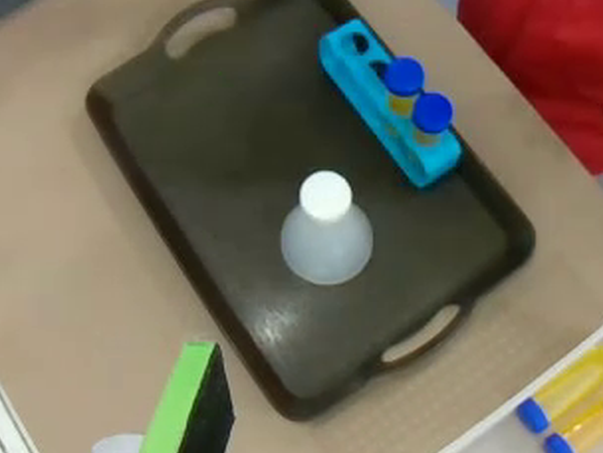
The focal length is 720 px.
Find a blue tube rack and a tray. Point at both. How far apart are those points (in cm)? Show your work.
Blue tube rack: at (354, 54), depth ≈ 67.2 cm
Tray: at (225, 114), depth ≈ 70.1 cm
Difference in the image plane ≈ 14.2 cm
Depth difference = 70.1 - 67.2 = 2.9 cm
Total distance = sqrt(difference in the image plane^2 + depth difference^2) = sqrt(14.2^2 + 2.9^2) = 14.5 cm
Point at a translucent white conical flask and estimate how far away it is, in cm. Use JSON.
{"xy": [326, 235], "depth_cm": 56.4}
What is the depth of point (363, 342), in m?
0.630
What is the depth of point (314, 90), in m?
0.720
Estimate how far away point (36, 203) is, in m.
0.649
